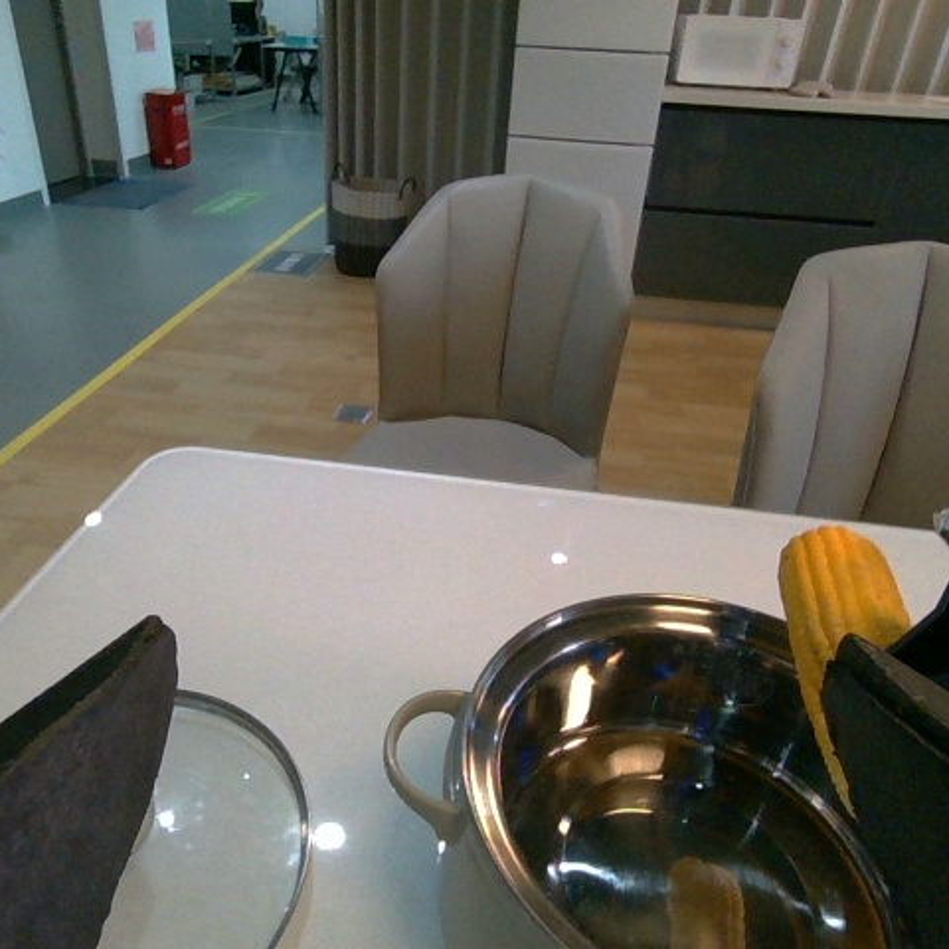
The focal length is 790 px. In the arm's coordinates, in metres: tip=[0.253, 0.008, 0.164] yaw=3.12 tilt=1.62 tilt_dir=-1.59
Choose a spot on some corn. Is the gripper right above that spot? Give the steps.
Corn: at (841, 615)
Going straight down, the gripper lands: below the picture
Gap right in the picture ≈ 0.144 m
Gap up in the picture ≈ 0.148 m
Picture right, in the arm's axes = (cos(yaw), sin(yaw)) = (cos(3.12), sin(3.12)) = (-1.000, 0.022)
Picture up, in the arm's axes = (-sin(yaw), cos(yaw)) = (-0.022, -1.000)
Move = gap right × picture right + gap up × picture up = 0.144 × (-1.000, 0.022) + 0.148 × (-0.022, -1.000) = (-0.147, -0.145) m
Goal = tip + move = (0.253, 0.008) + (-0.147, -0.145) = (0.106, -0.137) m
Length of the move = √((-0.147)² + (-0.145)²) = 0.206 m
Lined up (within 0.02 m)? 0.206 ≥ 0.02, so no
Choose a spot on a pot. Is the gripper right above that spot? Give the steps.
Pot: at (477, 738)
Going straight down, the gripper lands: below the picture
Gap right in the picture ≈ 0.022 m
Gap up in the picture ≈ 0.193 m
Picture right, in the arm's axes = (cos(yaw), sin(yaw)) = (cos(3.12), sin(3.12)) = (-1.000, 0.022)
Picture up, in the arm's axes = (-sin(yaw), cos(yaw)) = (-0.022, -1.000)
Move = gap right × picture right + gap up × picture up = 0.022 × (-1.000, 0.022) + 0.193 × (-0.022, -1.000) = (-0.026, -0.193) m
Goal = tip + move = (0.253, 0.008) + (-0.026, -0.193) = (0.227, -0.185) m
Length of the move = √((-0.026)² + (-0.193)²) = 0.195 m
Lined up (within 0.02 m)? 0.195 ≥ 0.02, so no
